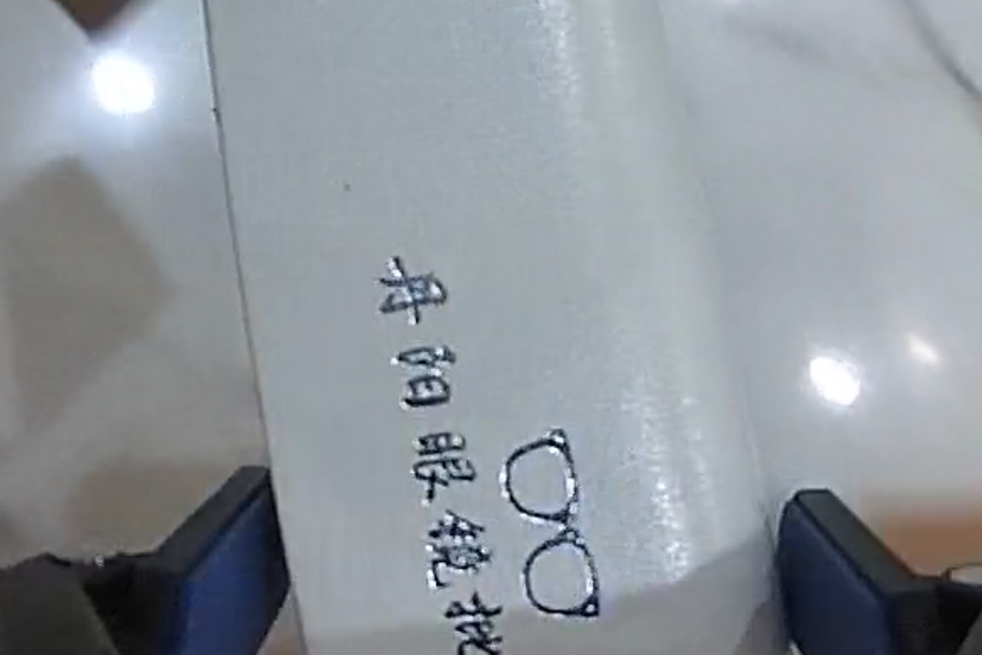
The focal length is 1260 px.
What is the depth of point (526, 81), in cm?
11.3
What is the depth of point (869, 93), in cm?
41.2
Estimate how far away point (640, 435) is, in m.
0.110
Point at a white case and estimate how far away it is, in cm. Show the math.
Position in the image: (479, 322)
Endpoints: (264, 434), (732, 352)
Apparent size = sqrt((732 - 264)^2 + (434 - 352)^2) = 475 px
Real size: about 4.3 cm
Distance = focal length * real size / apparent size = 1260 * 4.3 / 475 = 11.4 cm
